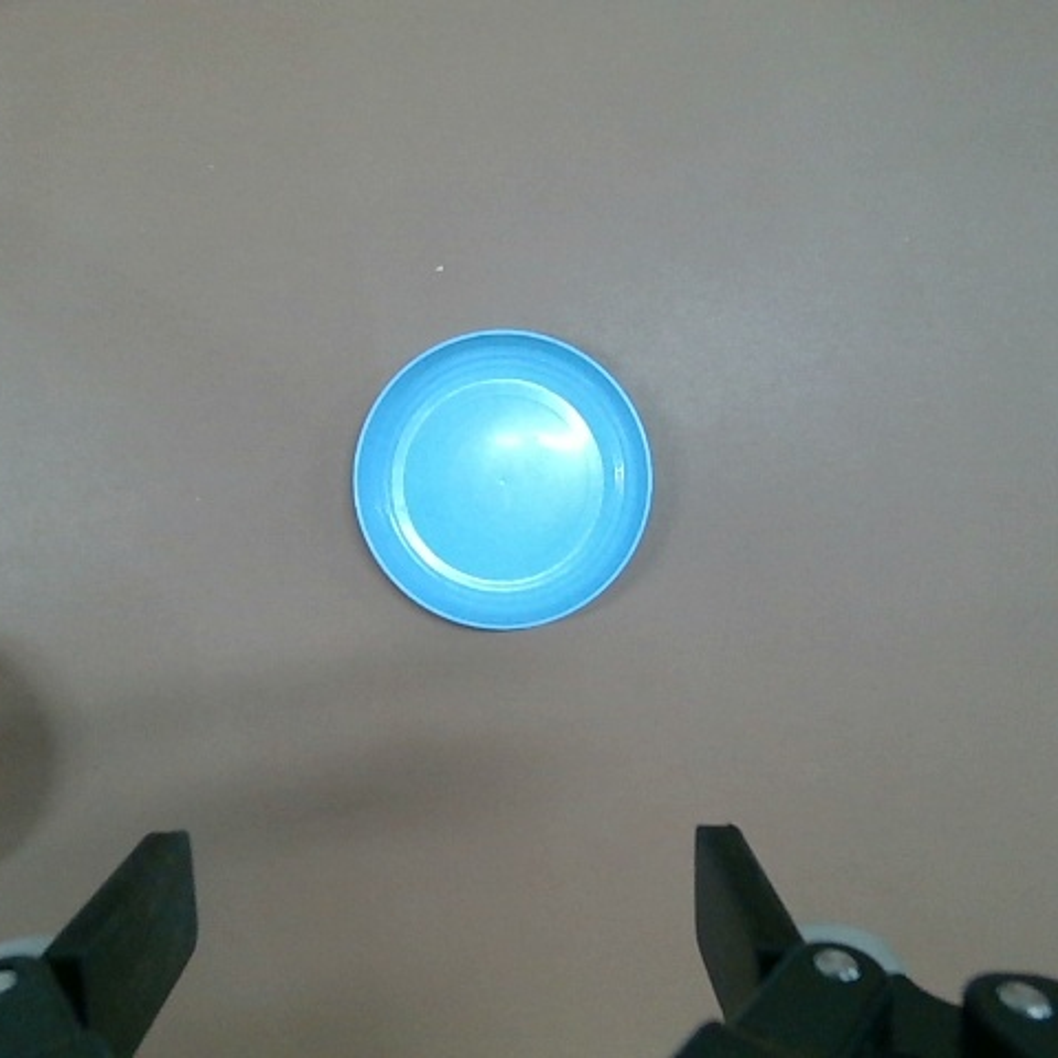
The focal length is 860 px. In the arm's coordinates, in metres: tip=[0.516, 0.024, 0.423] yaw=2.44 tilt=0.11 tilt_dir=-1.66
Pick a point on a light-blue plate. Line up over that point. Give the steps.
Light-blue plate: pixel (503, 461)
Going straight down, the gripper lands at: (517, 602)
Offset right in the picture: about -0.008 m
Offset up in the picture: about 0.095 m
Picture right, in the arm's axes = (cos(yaw), sin(yaw)) = (cos(2.44), sin(2.44)) = (-0.764, 0.645)
Picture up, in the arm's axes = (-sin(yaw), cos(yaw)) = (-0.645, -0.764)
Move = offset right * picture right + offset up * picture up = -0.008 * (-0.764, 0.645) + 0.095 * (-0.645, -0.764) = (-0.055, -0.078) m
Target = tip + move = (0.516, 0.024) + (-0.055, -0.078) = (0.461, -0.054) m
Distance to move = sqrt((-0.055)^2 + (-0.078)^2) = 0.095 m
Lined up before moving (within 0.02 m)? 0.095 >= 0.02, so no
